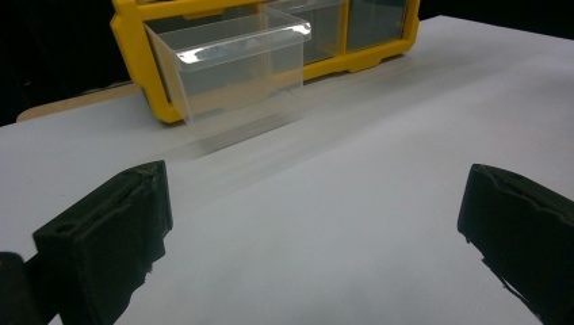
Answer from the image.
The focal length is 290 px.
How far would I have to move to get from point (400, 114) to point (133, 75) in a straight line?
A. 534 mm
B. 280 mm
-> B.
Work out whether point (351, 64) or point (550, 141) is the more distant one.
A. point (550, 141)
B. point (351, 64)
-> B.
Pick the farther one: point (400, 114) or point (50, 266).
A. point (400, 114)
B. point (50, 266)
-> A.
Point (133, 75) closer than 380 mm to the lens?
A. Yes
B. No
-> A.
